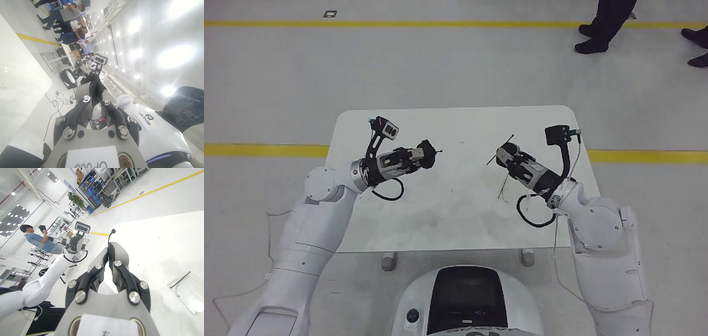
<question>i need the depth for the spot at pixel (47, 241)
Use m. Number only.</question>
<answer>2.09</answer>
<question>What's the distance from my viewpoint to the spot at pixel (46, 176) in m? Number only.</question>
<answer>4.97</answer>
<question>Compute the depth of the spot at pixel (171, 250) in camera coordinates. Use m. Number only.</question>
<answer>0.36</answer>
